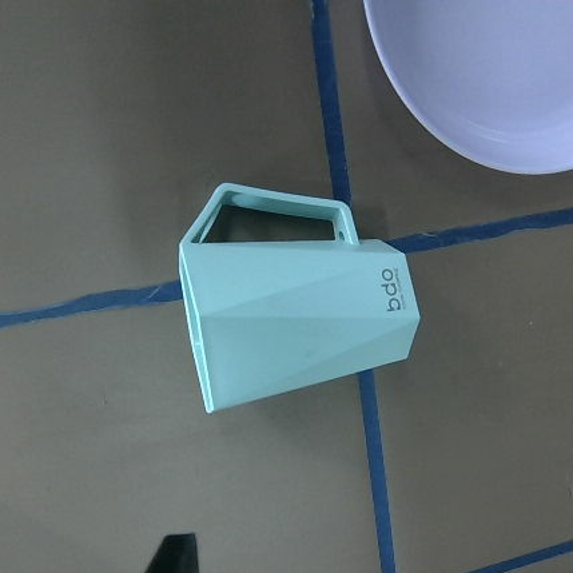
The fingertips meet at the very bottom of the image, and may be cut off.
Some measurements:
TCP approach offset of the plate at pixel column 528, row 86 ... 20.6 centimeters
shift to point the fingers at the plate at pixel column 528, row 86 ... Right 9.4 centimeters / up 16.7 centimeters
